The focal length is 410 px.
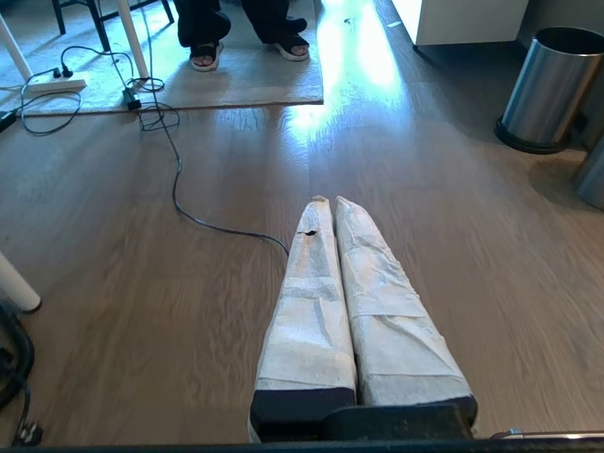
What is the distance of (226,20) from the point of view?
68.10 inches

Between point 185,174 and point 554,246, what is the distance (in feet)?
3.386

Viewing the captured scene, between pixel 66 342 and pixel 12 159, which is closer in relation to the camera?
pixel 66 342

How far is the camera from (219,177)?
4.066ft

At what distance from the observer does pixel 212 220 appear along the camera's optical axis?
3.637 feet

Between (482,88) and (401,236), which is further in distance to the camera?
(482,88)

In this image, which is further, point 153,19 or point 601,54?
point 153,19

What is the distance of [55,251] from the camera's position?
1.046 m

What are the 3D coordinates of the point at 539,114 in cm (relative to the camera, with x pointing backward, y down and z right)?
(-122.1, -33.0, 70.1)

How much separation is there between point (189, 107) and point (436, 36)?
0.967 metres

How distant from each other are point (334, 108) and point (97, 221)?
2.888 ft

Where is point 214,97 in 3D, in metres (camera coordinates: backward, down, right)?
(-1.573, -0.495, -0.336)

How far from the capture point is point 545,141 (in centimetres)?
126.6

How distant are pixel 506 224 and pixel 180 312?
2.757 feet

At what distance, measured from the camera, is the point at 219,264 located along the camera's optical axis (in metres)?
1.001

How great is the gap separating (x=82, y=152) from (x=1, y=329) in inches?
26.28

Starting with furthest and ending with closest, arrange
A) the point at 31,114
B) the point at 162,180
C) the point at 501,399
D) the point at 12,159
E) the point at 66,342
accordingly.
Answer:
the point at 31,114, the point at 12,159, the point at 162,180, the point at 66,342, the point at 501,399

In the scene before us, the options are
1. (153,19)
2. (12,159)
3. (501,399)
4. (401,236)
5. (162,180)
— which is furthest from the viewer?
(153,19)

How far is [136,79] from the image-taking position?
1.685 metres

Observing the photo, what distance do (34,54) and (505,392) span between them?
7.486 feet

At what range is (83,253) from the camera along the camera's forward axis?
1.039 meters

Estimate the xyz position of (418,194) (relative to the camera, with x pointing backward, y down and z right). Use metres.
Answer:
(-1.165, -0.091, 0.326)

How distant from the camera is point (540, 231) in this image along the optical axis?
1.051m
